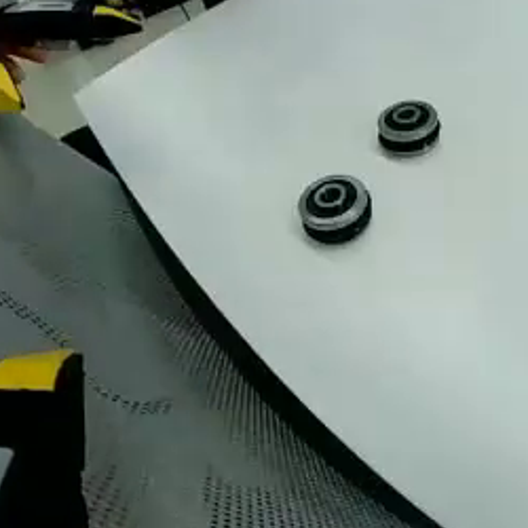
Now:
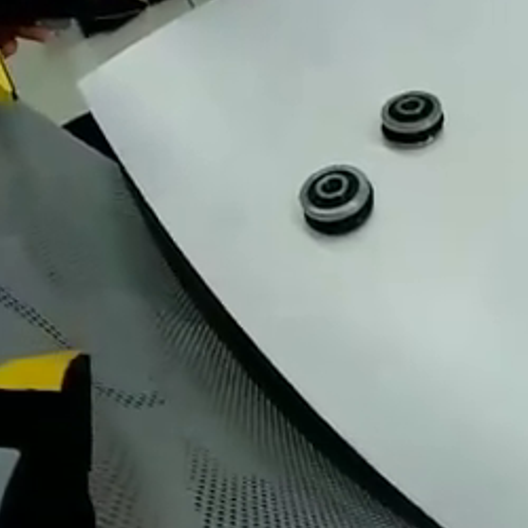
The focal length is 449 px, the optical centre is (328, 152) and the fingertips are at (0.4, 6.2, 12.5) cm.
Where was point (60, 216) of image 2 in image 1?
[61, 225]
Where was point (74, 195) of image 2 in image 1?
[74, 205]
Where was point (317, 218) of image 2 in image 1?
[316, 227]
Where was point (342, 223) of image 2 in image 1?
[340, 232]
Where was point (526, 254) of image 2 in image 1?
[519, 257]
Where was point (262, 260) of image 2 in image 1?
[262, 270]
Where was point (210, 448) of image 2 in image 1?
[211, 454]
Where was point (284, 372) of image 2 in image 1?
[287, 382]
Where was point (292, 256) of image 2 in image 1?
[291, 266]
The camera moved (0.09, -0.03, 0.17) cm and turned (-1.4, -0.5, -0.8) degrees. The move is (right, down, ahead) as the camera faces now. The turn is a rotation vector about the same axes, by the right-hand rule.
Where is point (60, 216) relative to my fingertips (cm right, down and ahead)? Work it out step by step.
Same point in image 1: (61, 225)
Lens distortion: too large to triangulate
Depth ≈ 25.8 cm
Right of the camera ≈ -17.9 cm
Down from the camera ≈ 4.3 cm
Offset = (right, down, depth) − fingertips = (-17.9, 4.3, 25.8) − (0.4, 6.2, 12.5) = (-18.3, -1.9, 13.3) cm
Would the fingertips close on that exact spot? no
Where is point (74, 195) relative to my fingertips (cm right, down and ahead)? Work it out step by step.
Same point in image 1: (74, 205)
Lens distortion: too large to triangulate
Depth ≈ 29.6 cm
Right of the camera ≈ -19.0 cm
Down from the camera ≈ 3.2 cm
Offset = (right, down, depth) − fingertips = (-19.0, 3.2, 29.6) − (0.4, 6.2, 12.5) = (-19.4, -3.0, 17.1) cm
Would the fingertips close on that exact spot? no
